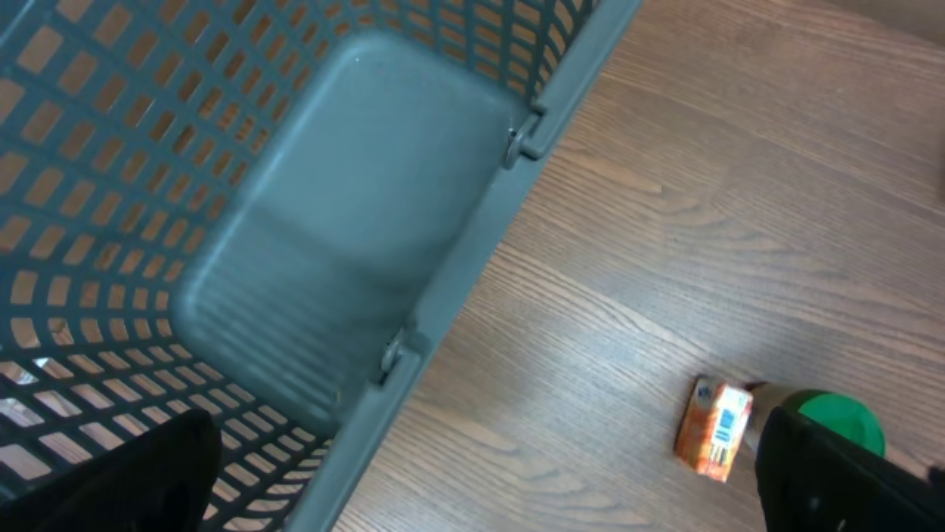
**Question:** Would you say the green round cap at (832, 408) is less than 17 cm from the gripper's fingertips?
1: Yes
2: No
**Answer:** 2

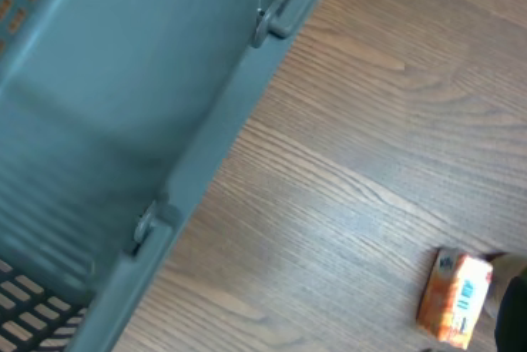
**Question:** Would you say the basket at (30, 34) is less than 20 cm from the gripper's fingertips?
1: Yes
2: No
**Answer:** 2

